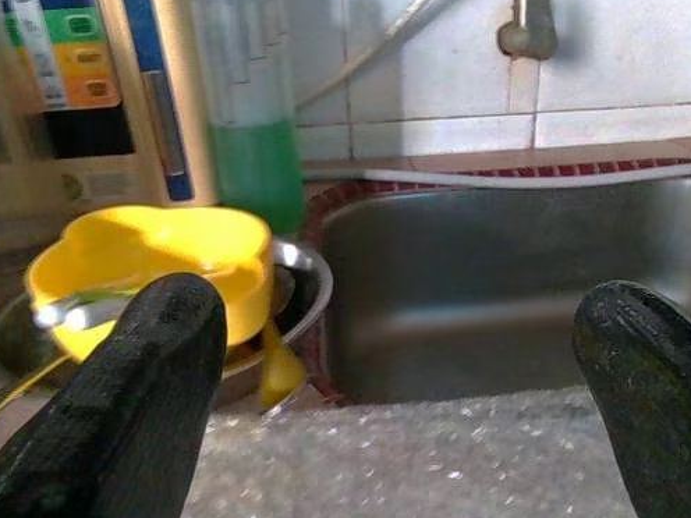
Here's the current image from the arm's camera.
Query: How far is the spot at pixel [184, 373] from where the picture was taken, in mm? Just the number.
Result: 82
Query: Using depth, how far is the spot at pixel [117, 383] from the spot at pixel [393, 471], in mm? Just the number.
Result: 135
Query: What is the distance between the camera and the spot at pixel [548, 315], in mm? Just the number.
Result: 549
Query: What is the depth value of the spot at pixel [106, 405], in mm? Just the number.
Result: 66
